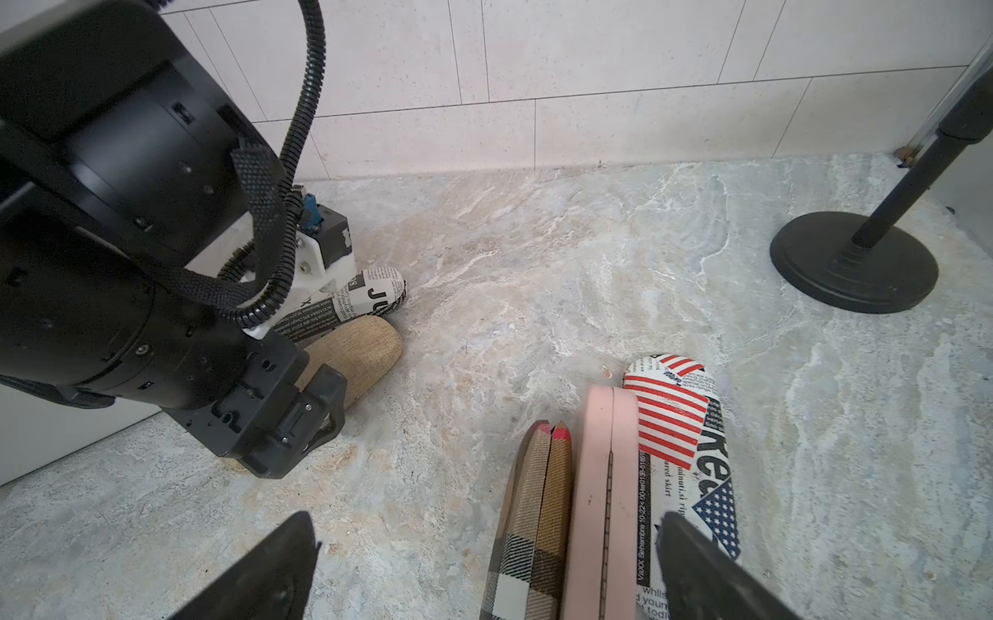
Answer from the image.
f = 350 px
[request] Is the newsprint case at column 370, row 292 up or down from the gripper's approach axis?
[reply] To aim directly at the newsprint case at column 370, row 292, the end effector must shift, in its own frame, down.
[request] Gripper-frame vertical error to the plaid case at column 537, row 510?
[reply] The gripper's vertical error to the plaid case at column 537, row 510, expressed in its own frame, is 7.9 cm down.
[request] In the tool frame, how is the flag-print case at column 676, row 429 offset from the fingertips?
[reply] In the end effector's own frame, reaching the flag-print case at column 676, row 429 takes a move of 12.6 cm right, 6.8 cm down and 11.4 cm forward.
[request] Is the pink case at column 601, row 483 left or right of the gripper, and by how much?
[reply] 6.2 cm right to line up with the pink case at column 601, row 483.
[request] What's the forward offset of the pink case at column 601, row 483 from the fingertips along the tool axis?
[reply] Approx. 6.8 cm.
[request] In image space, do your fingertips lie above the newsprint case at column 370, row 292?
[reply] No.
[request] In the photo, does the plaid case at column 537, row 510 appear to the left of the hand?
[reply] no
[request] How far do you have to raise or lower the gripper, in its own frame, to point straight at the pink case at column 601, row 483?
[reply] The gripper's vertical error to the pink case at column 601, row 483, expressed in its own frame, is 6.2 cm down.
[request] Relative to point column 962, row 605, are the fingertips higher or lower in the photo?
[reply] In the photo, the fingertips appear higher than point column 962, row 605.
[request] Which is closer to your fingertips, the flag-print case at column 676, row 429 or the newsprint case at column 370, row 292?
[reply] Should be the flag-print case.
